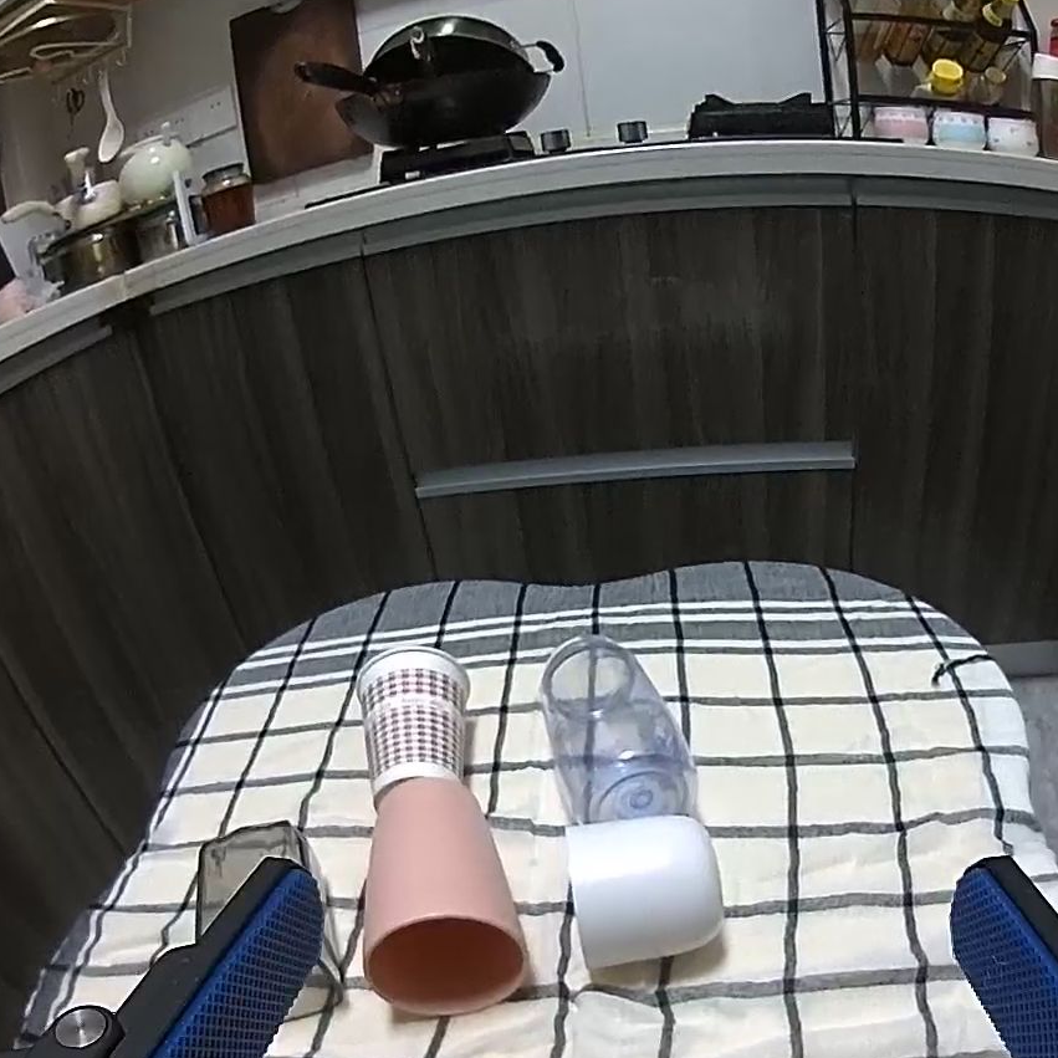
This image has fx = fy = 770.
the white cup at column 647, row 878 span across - 64 mm.
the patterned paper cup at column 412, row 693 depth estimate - 437 mm.
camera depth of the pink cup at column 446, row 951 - 342 mm.
